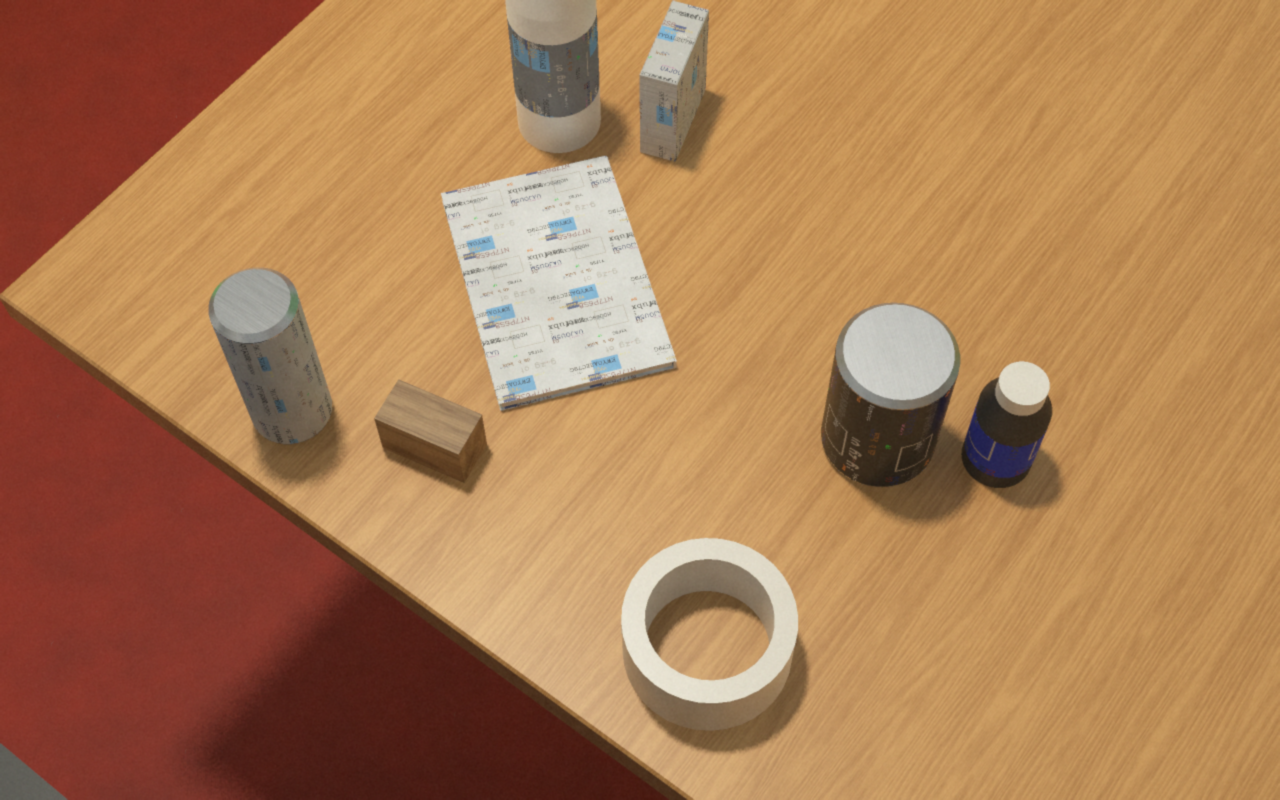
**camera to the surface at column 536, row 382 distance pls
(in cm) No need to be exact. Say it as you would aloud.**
one hundred fourteen centimetres

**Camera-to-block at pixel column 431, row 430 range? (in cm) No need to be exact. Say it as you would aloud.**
one hundred eight centimetres

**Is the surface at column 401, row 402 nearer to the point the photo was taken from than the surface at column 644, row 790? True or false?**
true

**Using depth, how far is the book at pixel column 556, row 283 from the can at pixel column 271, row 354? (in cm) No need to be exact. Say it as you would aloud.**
twenty-two centimetres

